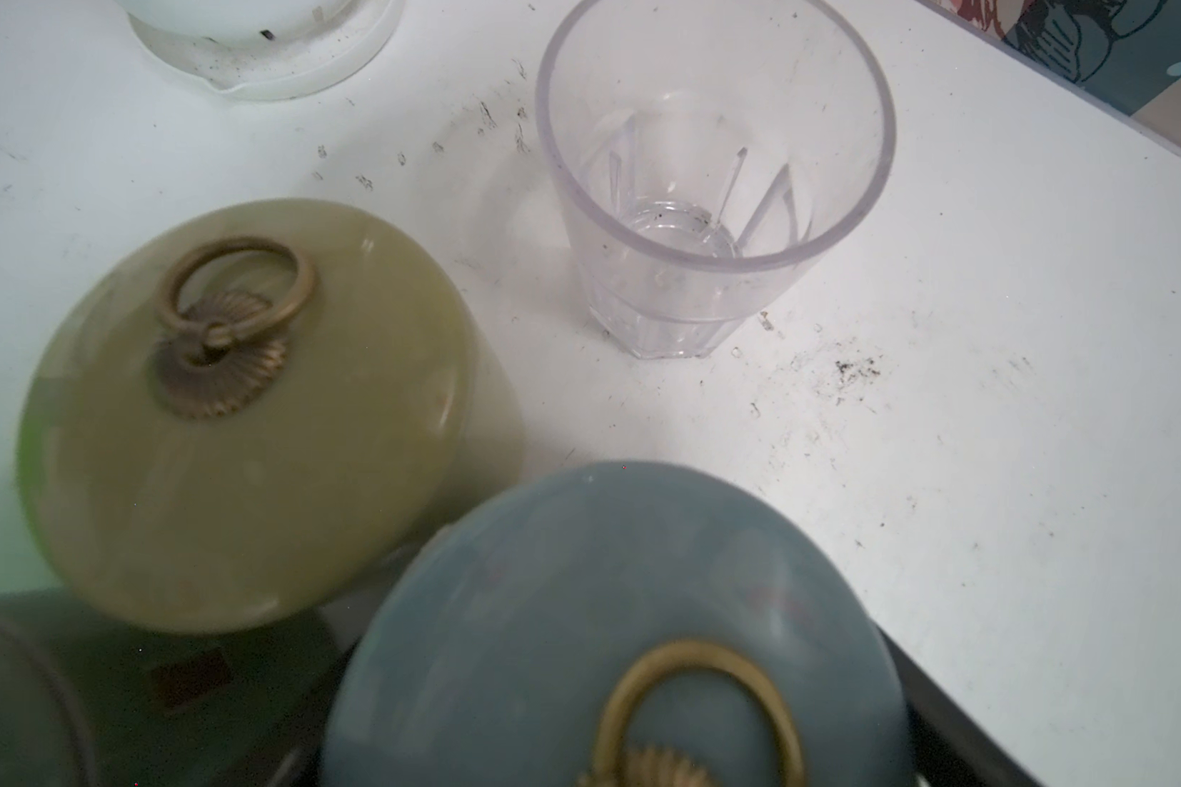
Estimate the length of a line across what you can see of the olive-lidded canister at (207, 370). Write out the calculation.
True span: about 7.2 cm
Edge pixels: (122, 262), (365, 569)
Span in the image = sqrt((365 - 122)^2 + (569 - 262)^2) = 392 px
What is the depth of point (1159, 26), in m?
0.259
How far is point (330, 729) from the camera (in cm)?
6.2
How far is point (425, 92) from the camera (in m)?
0.219
